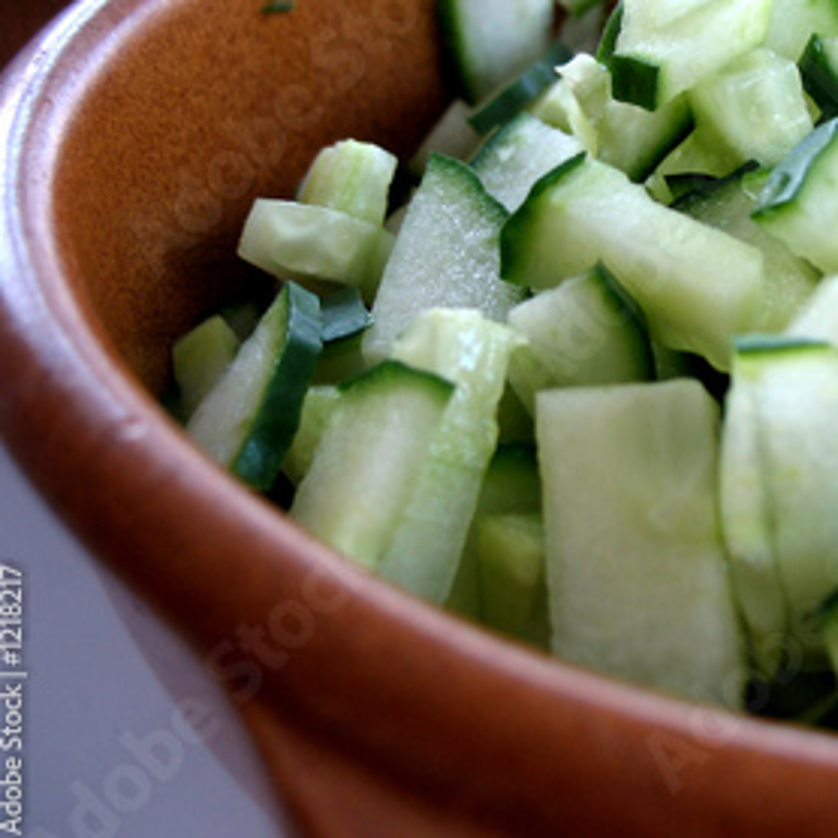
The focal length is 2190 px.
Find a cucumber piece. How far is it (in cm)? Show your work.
Location: (797, 483)
Edges: (776, 667), (806, 342)
Apparent size = √((806 − 776)² + (667 − 342)²) = 326 px
Real size ≈ 3.0 cm
Depth = focal length × real size / apparent size = 2190 × 3.0 / 326 = 20.2 cm
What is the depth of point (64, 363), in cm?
19.3
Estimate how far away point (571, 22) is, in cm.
30.2
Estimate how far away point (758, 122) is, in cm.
23.8
